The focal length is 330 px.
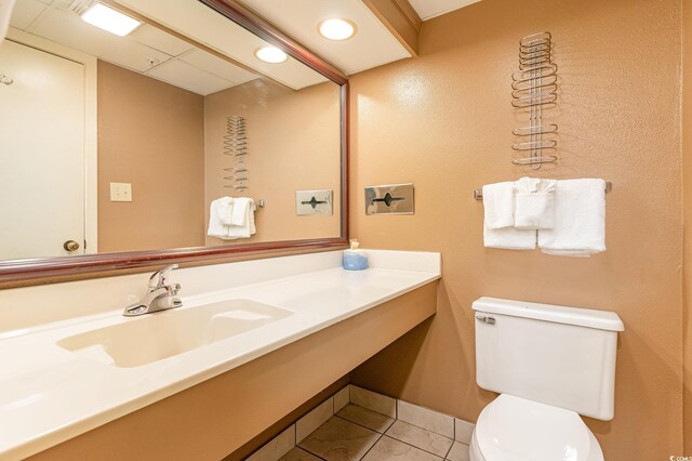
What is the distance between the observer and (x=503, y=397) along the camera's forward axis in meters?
1.33

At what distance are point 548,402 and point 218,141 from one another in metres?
1.73

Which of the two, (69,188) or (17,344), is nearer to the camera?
(17,344)

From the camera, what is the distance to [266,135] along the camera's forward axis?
1707mm

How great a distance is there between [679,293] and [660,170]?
449 mm

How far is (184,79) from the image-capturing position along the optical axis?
1.36 meters

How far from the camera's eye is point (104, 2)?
1.09 meters

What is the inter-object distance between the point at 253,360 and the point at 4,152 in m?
0.91

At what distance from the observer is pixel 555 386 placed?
1302 mm

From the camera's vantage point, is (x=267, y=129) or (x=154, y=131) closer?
(x=154, y=131)

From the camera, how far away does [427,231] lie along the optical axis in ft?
5.65

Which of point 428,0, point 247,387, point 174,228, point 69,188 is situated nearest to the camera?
point 247,387

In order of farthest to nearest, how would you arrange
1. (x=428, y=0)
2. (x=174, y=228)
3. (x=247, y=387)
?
(x=428, y=0)
(x=174, y=228)
(x=247, y=387)

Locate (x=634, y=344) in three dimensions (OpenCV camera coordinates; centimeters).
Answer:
(110, 44, 128)

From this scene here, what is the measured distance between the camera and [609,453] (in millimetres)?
1327

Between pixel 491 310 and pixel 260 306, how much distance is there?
3.15 feet

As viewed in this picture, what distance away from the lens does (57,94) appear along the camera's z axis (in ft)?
3.42

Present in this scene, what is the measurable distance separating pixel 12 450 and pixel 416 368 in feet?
5.40

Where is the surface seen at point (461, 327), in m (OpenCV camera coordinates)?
(0.57, 0.48, 1.65)

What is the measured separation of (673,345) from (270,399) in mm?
1429

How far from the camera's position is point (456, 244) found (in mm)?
1637

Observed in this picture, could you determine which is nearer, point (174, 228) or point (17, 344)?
point (17, 344)

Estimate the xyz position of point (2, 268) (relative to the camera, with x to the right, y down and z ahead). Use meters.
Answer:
(-0.84, 0.09, 0.82)
